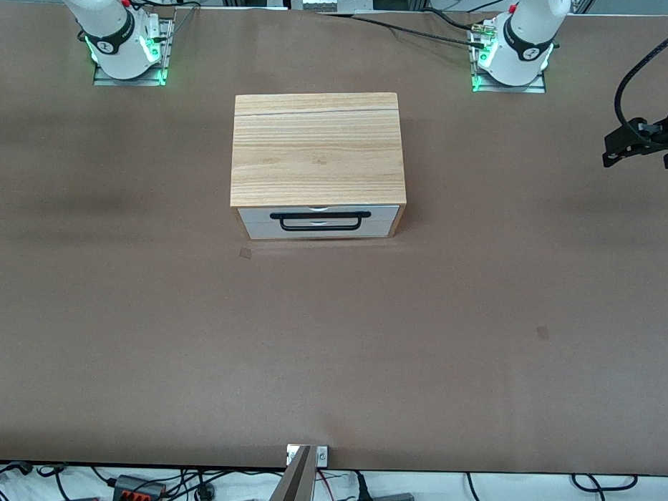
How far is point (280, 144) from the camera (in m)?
0.960
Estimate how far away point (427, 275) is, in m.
1.094
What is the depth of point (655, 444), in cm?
97.4
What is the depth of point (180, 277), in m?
1.094
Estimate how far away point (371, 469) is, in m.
0.958
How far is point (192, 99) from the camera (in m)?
1.252
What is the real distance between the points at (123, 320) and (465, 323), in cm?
77.5
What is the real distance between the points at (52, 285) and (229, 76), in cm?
69.6
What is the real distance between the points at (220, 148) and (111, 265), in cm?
39.4
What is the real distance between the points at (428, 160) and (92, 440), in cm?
100.1
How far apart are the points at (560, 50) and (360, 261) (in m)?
0.838
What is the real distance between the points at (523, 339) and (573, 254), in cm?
24.9
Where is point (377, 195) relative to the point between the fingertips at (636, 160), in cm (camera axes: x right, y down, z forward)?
-34.7, 2.6, 23.8
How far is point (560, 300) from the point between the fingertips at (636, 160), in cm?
47.1
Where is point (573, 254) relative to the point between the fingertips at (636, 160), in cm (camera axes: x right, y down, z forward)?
14.4, 14.7, 42.4
